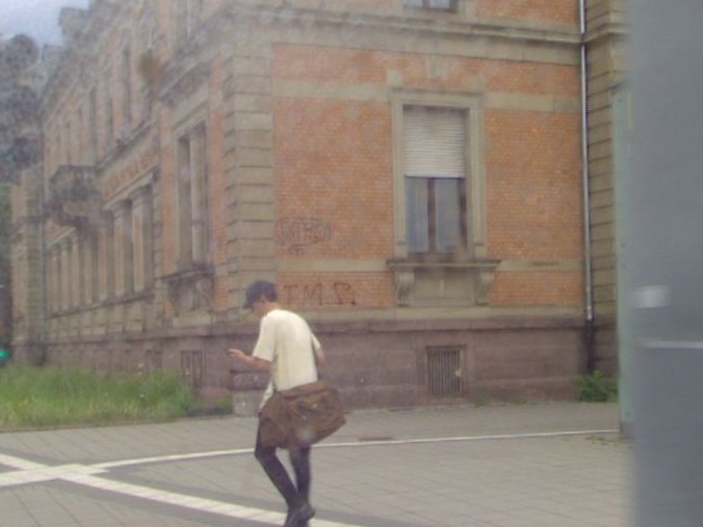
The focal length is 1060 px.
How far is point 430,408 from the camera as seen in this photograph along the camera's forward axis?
60.0ft

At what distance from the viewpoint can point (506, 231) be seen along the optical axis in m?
19.7

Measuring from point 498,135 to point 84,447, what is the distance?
33.0 ft

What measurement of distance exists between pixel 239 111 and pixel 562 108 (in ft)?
20.9

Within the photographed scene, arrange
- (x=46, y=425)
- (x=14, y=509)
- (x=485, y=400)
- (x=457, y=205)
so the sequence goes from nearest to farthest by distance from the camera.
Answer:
(x=14, y=509)
(x=46, y=425)
(x=485, y=400)
(x=457, y=205)

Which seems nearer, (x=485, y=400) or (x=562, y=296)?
(x=485, y=400)

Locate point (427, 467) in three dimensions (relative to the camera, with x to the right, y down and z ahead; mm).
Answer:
(765, 1988, 10716)

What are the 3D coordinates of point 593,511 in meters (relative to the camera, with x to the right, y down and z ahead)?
(1.83, 1.82, 8.11)

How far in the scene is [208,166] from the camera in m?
20.4

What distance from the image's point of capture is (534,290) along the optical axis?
1992cm

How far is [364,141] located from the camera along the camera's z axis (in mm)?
18671

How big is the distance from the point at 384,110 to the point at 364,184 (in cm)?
133

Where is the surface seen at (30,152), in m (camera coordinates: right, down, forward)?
(-1.73, -0.58, 5.64)

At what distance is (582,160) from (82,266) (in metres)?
21.8

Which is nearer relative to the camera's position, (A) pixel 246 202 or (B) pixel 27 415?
(B) pixel 27 415

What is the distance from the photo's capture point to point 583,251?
20.3 meters

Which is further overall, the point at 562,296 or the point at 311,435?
the point at 562,296

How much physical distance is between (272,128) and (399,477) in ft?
30.3

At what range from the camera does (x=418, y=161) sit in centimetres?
1931

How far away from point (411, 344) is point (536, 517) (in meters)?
10.8

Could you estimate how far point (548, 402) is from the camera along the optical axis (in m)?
19.5

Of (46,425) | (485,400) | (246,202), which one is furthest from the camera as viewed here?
(485,400)

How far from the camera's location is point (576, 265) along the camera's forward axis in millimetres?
20269
